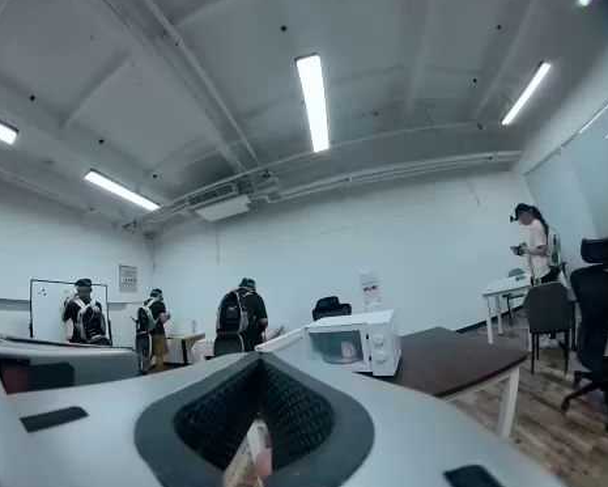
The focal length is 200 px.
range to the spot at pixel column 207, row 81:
1.66 metres
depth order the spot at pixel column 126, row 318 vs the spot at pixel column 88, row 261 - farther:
The spot at pixel column 126, row 318
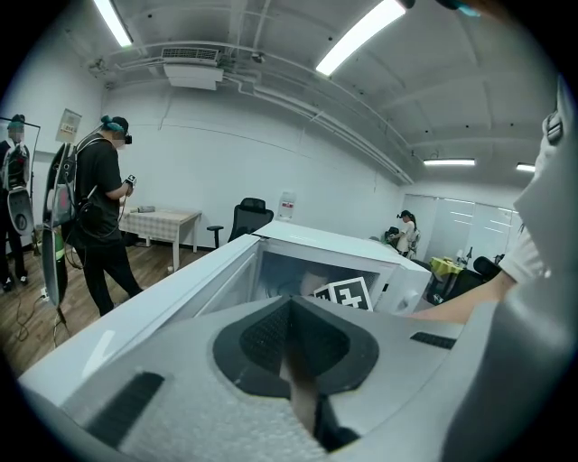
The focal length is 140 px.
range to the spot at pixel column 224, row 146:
1.99 metres
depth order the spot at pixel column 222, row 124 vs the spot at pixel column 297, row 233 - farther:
The spot at pixel column 222, row 124
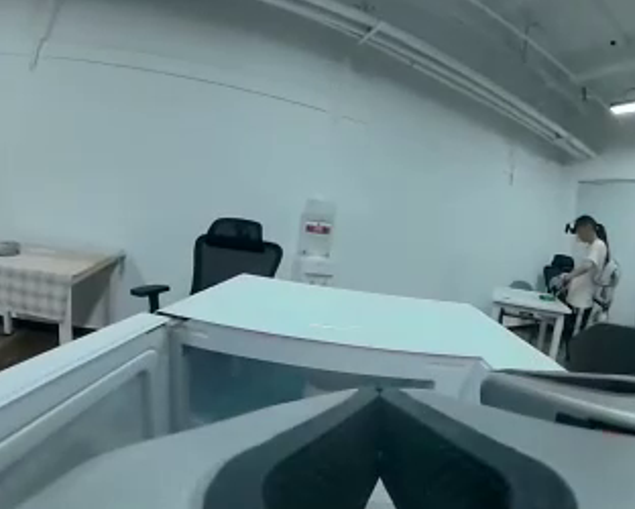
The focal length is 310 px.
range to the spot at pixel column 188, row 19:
2.14 metres
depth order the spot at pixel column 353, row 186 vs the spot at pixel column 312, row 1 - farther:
The spot at pixel column 353, row 186
